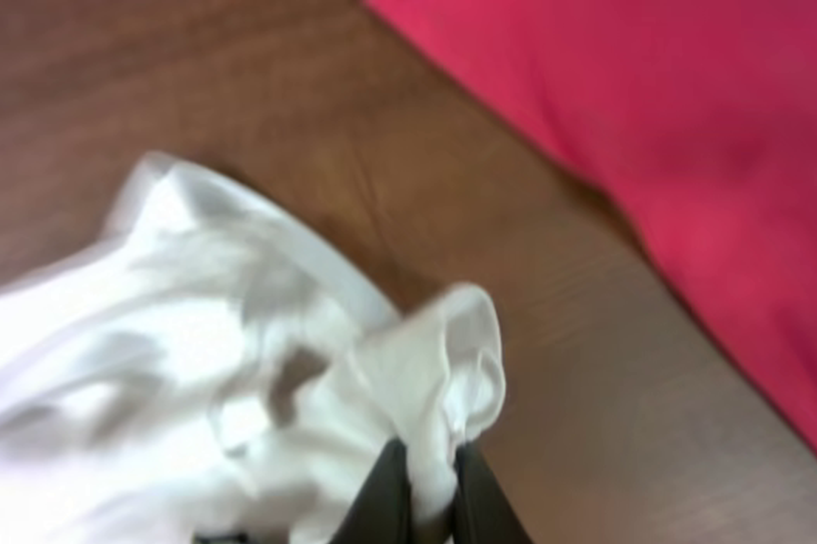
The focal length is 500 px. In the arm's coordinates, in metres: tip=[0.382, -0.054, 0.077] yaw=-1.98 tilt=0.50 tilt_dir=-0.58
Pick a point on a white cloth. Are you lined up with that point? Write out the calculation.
White cloth: pixel (141, 436)
Where the gripper would land: (437, 462)
Error right in the picture ≈ -0.091 m
Error up in the picture ≈ -0.012 m (measured parallel to the ground, though from here the point appears above the landing spot)
Picture right, in the arm's axes = (cos(yaw), sin(yaw)) = (cos(-1.98), sin(-1.98)) = (-0.398, -0.917)
Picture up, in the arm's axes = (-sin(yaw), cos(yaw)) = (0.917, -0.398)
Move = error right × picture right + error up × picture up = -0.091 × (-0.398, -0.917) + (-0.012) × (0.917, -0.398) = (0.025, 0.088) m
New position = tip + move = (0.382, -0.054) + (0.025, 0.088) = (0.407, 0.034) m
Length of the move = √(0.025² + 0.088²) = 0.091 m
Lined up (within 0.02 m)? 0.091 ≥ 0.02, so no
